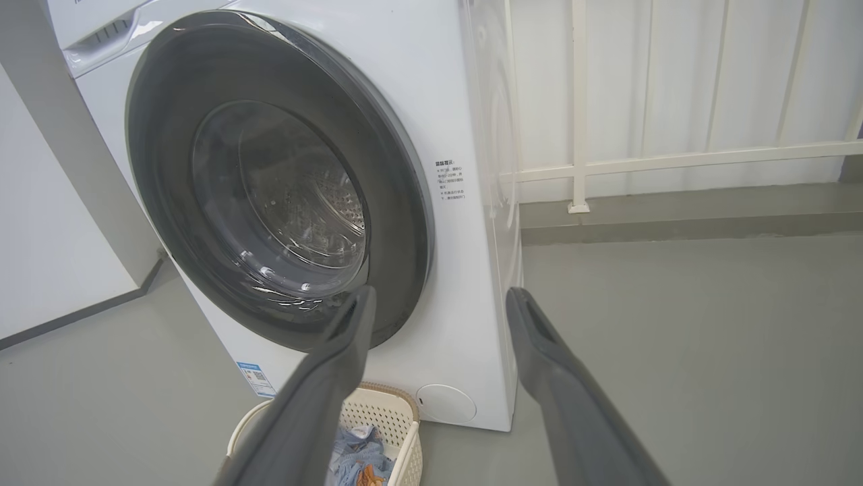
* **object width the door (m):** 0.451
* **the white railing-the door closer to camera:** door
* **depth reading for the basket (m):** 0.609
